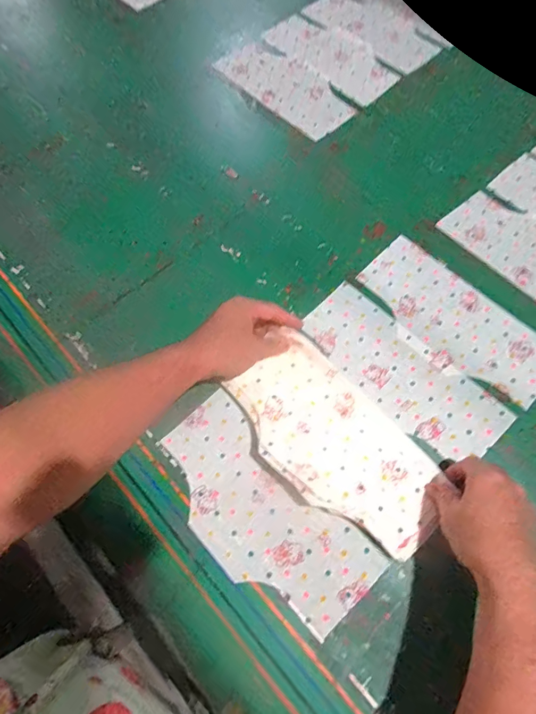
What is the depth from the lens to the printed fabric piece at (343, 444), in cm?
49.2
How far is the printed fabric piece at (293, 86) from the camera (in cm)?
77.8
